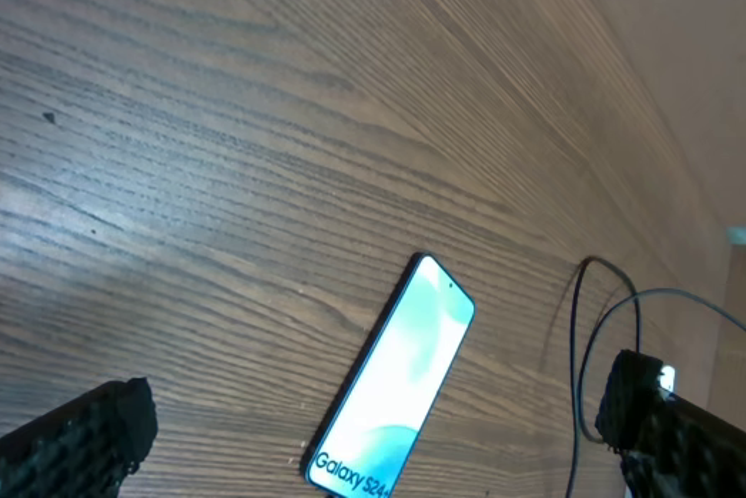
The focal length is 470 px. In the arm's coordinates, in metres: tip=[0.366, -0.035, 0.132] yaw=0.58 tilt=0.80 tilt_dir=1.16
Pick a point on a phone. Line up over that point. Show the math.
Phone: at (358, 453)
Spot straight below the gripper: (146, 304)
Error right in the image ≈ 0.118 m
Error up in the image ≈ -0.103 m
Image right, in the arm's axes = (cos(yaw), sin(yaw)) = (cos(0.58), sin(0.58)) = (0.836, 0.548)
Image up, in the arm's axes = (-sin(yaw), cos(yaw)) = (-0.548, 0.836)
Move = error right * image right + error up * image up = 0.118 * (0.836, 0.548) + (-0.103) * (-0.548, 0.836) = (0.155, -0.021) m
Goal = tip + move = (0.366, -0.035) + (0.155, -0.021) = (0.521, -0.056) m
Length of the move = sqrt(0.155^2 + (-0.021)^2) = 0.156 m
Lined up already (within 0.02 m)? 0.156 >= 0.02, so no
